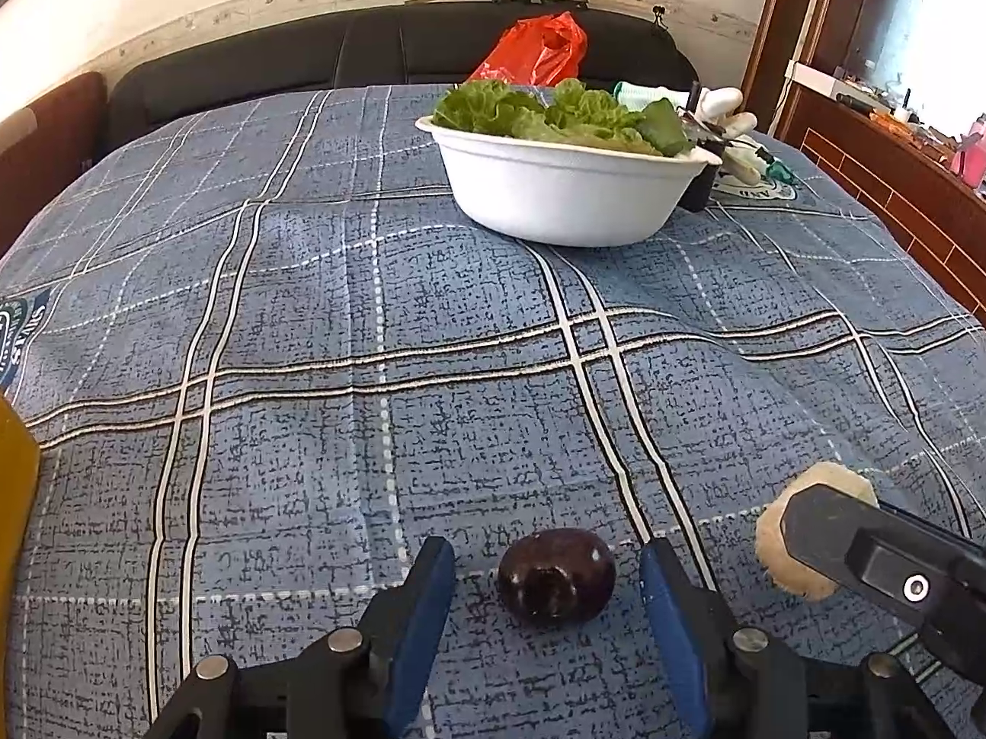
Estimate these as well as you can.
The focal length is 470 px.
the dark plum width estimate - 29 millimeters
